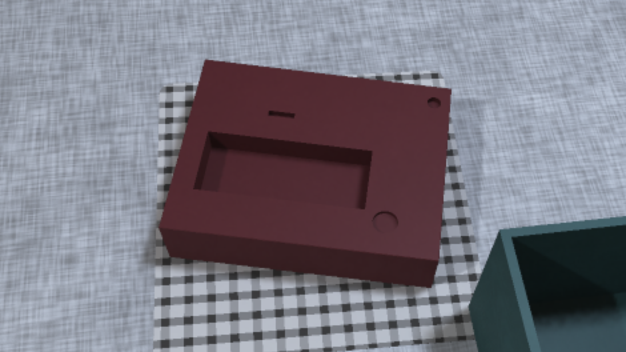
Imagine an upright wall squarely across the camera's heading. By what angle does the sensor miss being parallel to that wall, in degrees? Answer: 57
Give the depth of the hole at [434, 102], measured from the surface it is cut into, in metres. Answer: 0.006
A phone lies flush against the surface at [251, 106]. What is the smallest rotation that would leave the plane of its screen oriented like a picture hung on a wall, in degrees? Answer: 90
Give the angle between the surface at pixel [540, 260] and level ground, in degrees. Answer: 90
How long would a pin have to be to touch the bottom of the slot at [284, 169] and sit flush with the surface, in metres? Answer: 0.022
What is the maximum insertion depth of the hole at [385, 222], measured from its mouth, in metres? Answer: 0.004
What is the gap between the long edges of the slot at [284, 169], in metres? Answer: 0.054
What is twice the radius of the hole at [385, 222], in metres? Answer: 0.019
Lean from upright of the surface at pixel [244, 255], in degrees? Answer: 0
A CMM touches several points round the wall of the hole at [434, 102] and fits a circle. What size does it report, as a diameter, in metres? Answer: 0.011
